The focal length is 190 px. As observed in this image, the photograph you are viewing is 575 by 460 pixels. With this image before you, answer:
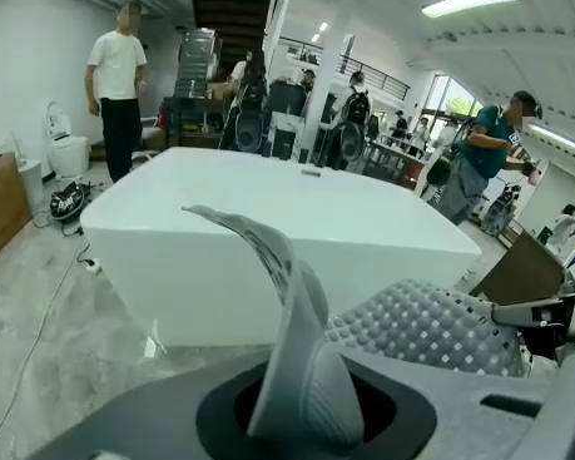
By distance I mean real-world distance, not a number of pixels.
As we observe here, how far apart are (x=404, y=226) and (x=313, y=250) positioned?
40.0 centimetres

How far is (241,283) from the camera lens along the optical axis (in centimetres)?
47.6

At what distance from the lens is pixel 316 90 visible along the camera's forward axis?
2.38 metres

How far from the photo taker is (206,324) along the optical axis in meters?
0.56

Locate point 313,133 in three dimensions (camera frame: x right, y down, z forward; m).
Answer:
(0.369, -1.459, 2.712)

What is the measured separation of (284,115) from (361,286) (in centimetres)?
237.4

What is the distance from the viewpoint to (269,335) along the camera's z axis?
65.8cm

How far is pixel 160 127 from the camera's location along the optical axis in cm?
225.6

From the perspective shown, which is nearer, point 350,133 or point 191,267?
point 191,267

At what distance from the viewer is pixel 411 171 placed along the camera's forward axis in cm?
302.0

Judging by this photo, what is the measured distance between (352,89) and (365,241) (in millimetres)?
2249

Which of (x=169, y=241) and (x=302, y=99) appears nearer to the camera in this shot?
(x=169, y=241)

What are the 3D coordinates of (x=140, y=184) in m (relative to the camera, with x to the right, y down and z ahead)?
(-0.432, -0.142, 0.495)

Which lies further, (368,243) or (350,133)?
(350,133)

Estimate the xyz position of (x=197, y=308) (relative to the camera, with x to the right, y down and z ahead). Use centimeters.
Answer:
(-27.3, 22.8, 51.1)

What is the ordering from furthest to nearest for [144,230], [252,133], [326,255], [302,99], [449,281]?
[302,99] → [252,133] → [449,281] → [326,255] → [144,230]

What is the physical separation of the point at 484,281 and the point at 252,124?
8.486 feet

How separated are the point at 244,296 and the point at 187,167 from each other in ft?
1.68

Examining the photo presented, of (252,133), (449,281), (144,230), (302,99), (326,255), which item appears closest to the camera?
(144,230)

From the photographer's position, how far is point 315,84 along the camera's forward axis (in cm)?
233.3

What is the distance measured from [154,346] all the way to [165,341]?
2.83 inches

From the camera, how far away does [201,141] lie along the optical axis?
2514 millimetres

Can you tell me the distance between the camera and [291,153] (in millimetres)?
2504
